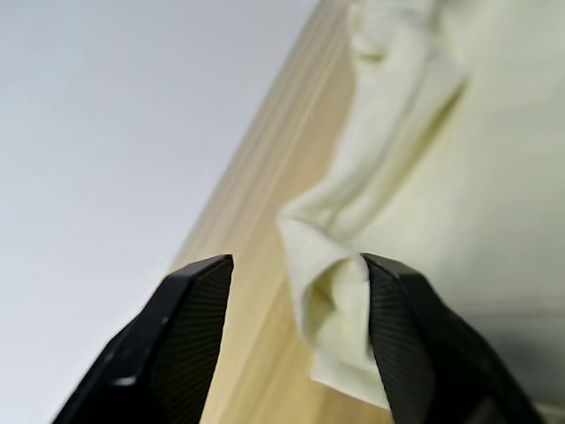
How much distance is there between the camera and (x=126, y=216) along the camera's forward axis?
1.619ft

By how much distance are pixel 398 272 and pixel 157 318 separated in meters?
0.060

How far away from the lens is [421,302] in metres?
0.062

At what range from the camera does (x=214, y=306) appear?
3.30 inches

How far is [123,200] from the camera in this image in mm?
488

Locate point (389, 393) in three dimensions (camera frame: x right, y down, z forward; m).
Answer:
(0.028, 0.045, 0.073)

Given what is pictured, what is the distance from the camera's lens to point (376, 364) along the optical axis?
8.3cm

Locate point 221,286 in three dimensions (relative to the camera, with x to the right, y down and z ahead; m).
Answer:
(-0.022, 0.020, 0.089)

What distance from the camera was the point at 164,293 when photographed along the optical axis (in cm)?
6.6

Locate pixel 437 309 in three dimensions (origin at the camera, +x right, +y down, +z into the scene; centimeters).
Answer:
(3.4, 1.9, 6.1)

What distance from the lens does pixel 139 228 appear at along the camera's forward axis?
1.659 feet

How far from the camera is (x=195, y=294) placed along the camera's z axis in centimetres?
6.8

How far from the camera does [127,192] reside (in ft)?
1.609
